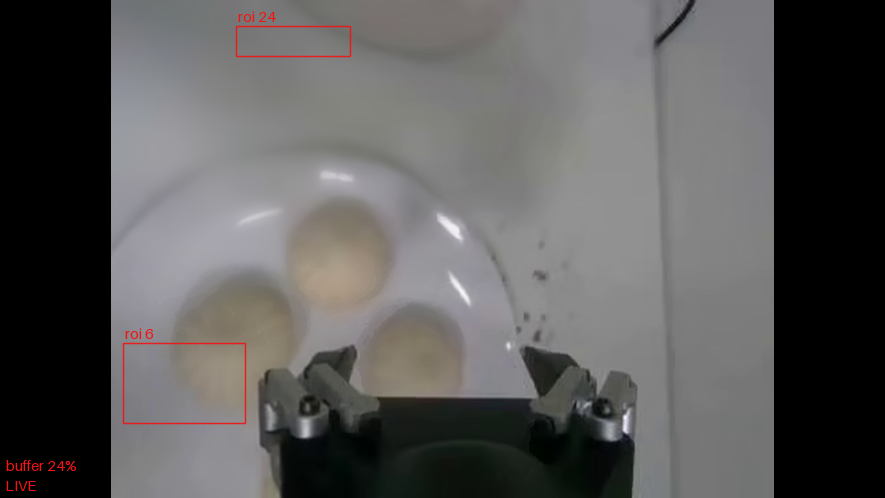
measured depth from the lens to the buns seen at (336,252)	0.344 m
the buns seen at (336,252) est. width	0.079 m
